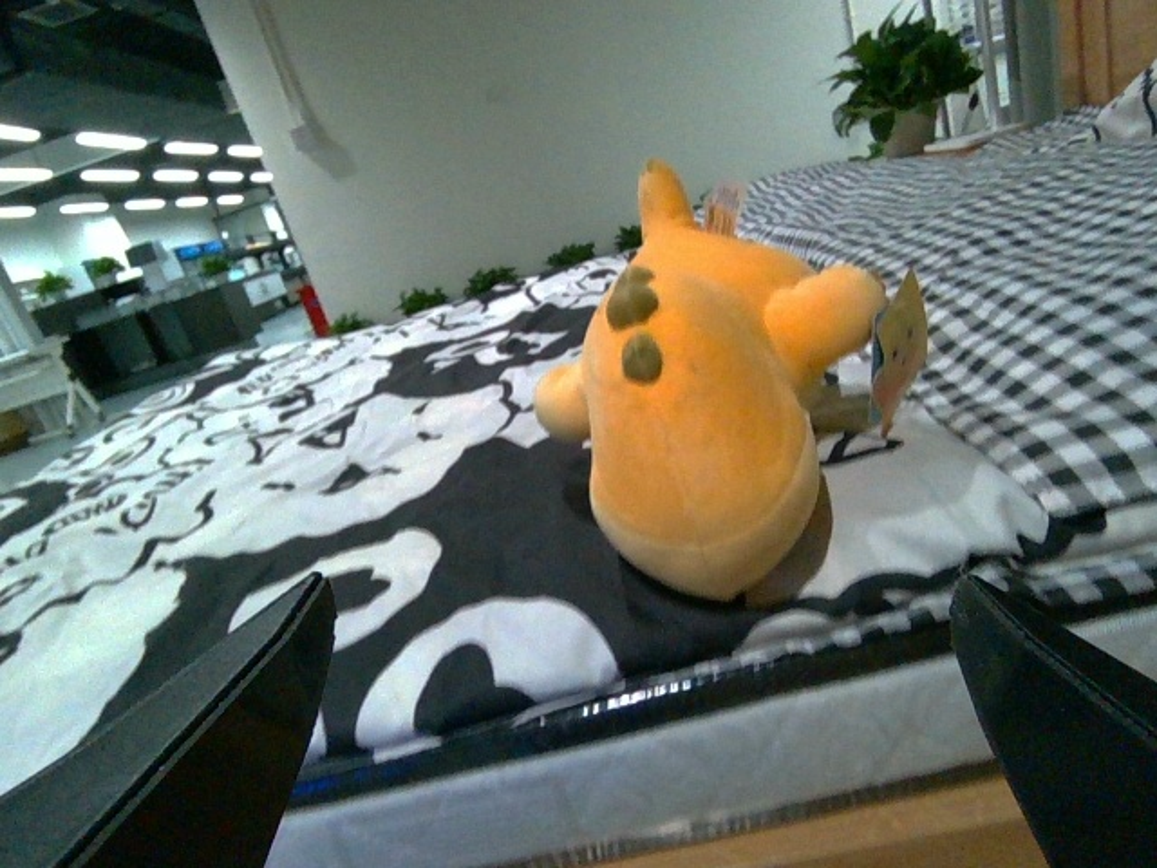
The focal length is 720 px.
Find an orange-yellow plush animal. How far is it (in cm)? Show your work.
Location: (716, 333)
Endpoints: (585, 334), (814, 447)
Size in pixels = sqrt((814 - 585)^2 + (447 - 334)^2) = 255 px
Real size: about 10.6 cm
Distance = focal length * real size / size in pixels = 720 * 10.6 / 255 = 29.9 cm
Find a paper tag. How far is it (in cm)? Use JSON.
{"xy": [890, 371], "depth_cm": 35.6}
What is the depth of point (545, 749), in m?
0.302
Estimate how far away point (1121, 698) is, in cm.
7.4
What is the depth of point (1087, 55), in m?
1.449
